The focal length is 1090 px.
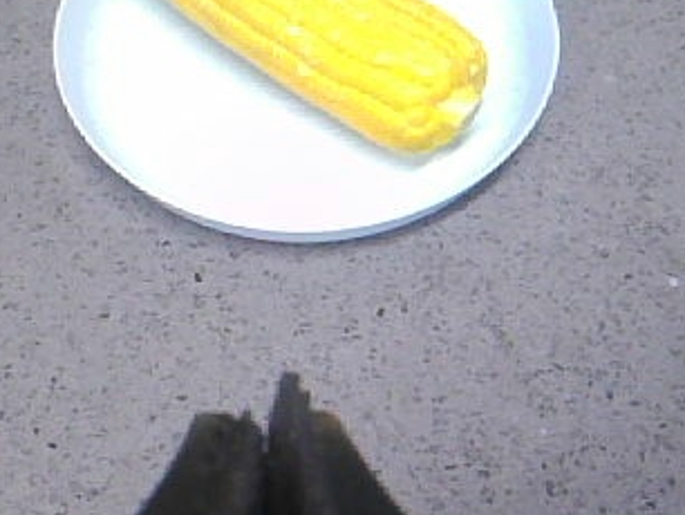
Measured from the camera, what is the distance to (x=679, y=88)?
0.413 meters

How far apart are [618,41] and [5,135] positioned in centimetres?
23.3

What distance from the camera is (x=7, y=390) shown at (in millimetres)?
338

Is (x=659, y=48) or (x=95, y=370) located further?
(x=659, y=48)

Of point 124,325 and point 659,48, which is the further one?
point 659,48

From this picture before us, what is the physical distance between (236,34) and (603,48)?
0.466 ft

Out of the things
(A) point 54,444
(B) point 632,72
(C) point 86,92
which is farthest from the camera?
(B) point 632,72

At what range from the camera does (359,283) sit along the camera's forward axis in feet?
1.190

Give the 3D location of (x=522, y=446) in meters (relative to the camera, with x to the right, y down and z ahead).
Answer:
(0.054, 0.056, 0.334)

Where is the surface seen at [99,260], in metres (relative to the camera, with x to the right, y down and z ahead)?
(-0.082, 0.001, 0.365)

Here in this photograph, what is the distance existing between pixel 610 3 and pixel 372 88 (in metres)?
0.129

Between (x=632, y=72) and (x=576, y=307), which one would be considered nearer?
(x=576, y=307)

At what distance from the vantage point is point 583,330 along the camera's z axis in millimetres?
356

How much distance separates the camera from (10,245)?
367mm

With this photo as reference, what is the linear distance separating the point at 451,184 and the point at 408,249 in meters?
0.027

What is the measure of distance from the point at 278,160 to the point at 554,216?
96 millimetres

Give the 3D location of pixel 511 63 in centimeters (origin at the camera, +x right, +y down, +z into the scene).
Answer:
(6.2, -7.1, 40.7)

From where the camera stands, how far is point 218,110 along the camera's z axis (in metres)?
0.396

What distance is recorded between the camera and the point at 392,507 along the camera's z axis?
99 millimetres

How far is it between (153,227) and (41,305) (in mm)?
46

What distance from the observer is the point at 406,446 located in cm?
33.3

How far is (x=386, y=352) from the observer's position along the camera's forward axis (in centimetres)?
34.9

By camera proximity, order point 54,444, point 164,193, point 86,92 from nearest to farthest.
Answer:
point 54,444 < point 164,193 < point 86,92
